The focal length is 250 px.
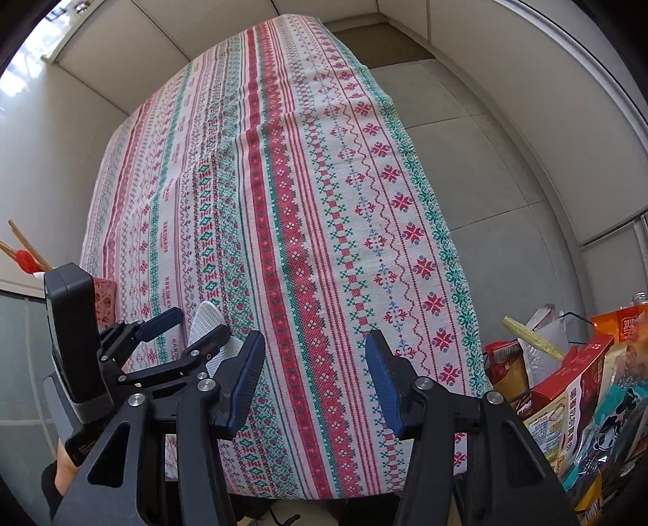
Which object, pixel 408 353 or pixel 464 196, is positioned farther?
pixel 464 196

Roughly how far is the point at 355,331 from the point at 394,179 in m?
0.134

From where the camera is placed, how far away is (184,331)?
9.36 inches

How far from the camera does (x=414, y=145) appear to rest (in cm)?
53.5

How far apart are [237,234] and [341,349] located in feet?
0.473

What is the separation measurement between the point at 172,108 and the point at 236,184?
1.021 feet

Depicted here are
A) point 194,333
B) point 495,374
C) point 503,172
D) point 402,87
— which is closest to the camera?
point 194,333

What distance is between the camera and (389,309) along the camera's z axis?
18.7 cm

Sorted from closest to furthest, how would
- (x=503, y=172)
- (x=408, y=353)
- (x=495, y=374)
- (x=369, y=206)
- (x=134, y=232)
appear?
1. (x=408, y=353)
2. (x=369, y=206)
3. (x=134, y=232)
4. (x=495, y=374)
5. (x=503, y=172)

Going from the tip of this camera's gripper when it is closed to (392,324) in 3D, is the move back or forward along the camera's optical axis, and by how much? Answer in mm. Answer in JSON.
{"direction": "forward", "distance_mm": 55}

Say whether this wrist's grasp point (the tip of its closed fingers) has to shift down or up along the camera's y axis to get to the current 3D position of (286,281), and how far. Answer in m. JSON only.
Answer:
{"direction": "up", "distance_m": 0.030}

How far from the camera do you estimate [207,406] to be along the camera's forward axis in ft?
0.215

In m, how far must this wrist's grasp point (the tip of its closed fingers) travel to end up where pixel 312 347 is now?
0.074

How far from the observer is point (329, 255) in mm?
207

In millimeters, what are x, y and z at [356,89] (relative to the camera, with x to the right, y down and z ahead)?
(46, -215, 229)

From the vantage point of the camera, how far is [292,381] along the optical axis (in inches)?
7.80

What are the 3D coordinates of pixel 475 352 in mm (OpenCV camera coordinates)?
(126, 63, 161)

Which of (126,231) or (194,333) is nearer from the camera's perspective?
(194,333)

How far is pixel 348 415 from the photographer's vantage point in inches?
7.13

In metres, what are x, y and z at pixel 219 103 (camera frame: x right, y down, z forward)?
(-0.150, -0.262, 0.296)

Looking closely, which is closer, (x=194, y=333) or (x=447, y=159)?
(x=194, y=333)

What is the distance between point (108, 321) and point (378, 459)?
0.390 m

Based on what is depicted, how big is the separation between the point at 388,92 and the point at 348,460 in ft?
2.774

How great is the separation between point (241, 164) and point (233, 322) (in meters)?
0.169

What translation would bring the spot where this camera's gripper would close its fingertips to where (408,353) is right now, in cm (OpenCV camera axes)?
(7.0, 2.5, 4.7)

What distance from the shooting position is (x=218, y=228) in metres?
0.245

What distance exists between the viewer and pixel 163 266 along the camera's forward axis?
260 mm
